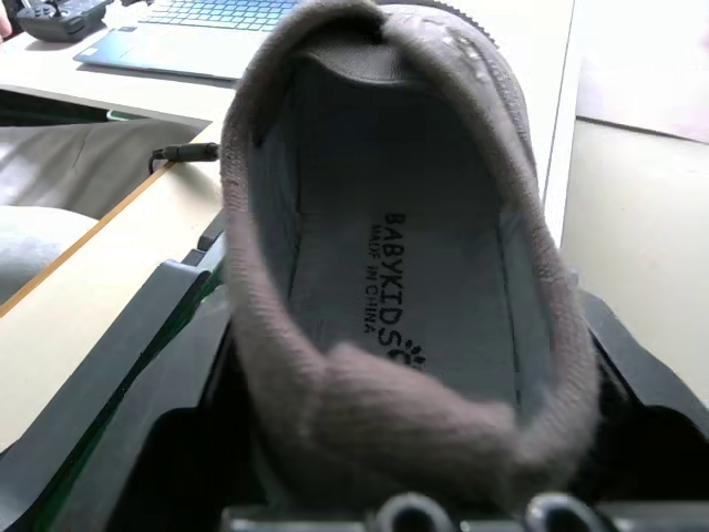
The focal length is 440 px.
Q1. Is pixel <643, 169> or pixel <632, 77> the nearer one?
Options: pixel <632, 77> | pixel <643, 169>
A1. pixel <643, 169>

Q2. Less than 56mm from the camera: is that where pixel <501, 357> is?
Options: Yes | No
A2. No

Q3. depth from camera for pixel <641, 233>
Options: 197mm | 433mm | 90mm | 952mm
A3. 197mm

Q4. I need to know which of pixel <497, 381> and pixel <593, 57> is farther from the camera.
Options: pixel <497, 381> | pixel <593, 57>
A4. pixel <593, 57>

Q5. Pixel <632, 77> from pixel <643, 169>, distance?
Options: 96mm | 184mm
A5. 96mm

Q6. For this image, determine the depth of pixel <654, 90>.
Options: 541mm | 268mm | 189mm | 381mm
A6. 268mm

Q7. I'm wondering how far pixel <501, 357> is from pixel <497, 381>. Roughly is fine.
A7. 5mm

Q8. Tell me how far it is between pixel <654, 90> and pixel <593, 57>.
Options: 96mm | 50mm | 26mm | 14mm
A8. 50mm

